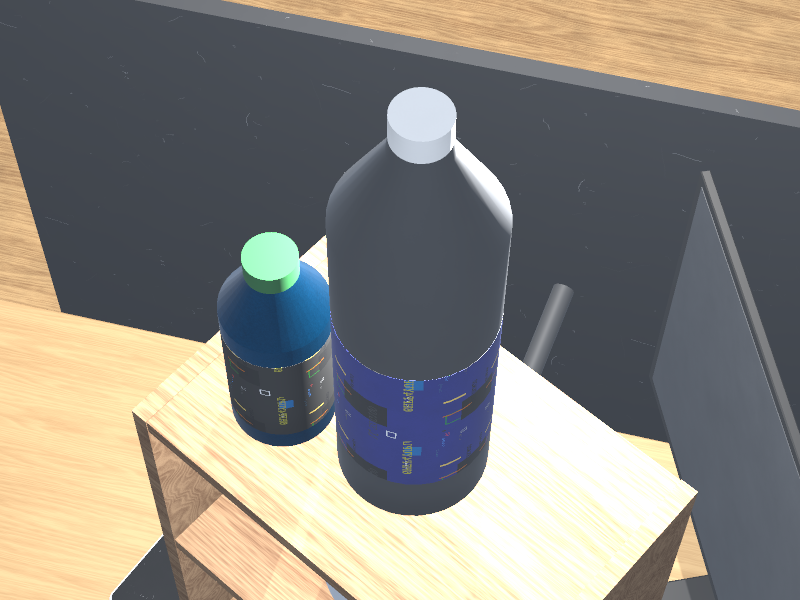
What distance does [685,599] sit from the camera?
168.5 centimetres

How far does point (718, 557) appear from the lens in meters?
1.510

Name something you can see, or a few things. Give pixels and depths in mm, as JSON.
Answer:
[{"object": "bottle", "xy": [277, 343], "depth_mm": 935}]

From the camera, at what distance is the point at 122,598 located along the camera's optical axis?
1684 millimetres

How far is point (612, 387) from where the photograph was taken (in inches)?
81.95

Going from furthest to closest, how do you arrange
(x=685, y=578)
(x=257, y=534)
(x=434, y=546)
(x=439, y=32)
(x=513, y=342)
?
(x=439, y=32) → (x=513, y=342) → (x=685, y=578) → (x=257, y=534) → (x=434, y=546)

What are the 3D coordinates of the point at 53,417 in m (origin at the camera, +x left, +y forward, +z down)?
(0.352, 1.797, 0.119)

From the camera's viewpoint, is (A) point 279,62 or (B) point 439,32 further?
(B) point 439,32

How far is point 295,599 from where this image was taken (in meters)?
1.153

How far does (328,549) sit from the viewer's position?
3.257 ft

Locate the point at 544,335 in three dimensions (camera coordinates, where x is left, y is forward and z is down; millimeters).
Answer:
(-145, 1777, 36)

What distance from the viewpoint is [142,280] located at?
2137 millimetres

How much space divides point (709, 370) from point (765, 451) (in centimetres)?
13.5

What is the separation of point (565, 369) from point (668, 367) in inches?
19.41

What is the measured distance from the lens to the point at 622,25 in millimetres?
3052

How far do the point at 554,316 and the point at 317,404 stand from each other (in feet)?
2.656

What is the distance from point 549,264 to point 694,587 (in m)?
0.395

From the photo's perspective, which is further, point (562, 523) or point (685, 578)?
point (685, 578)
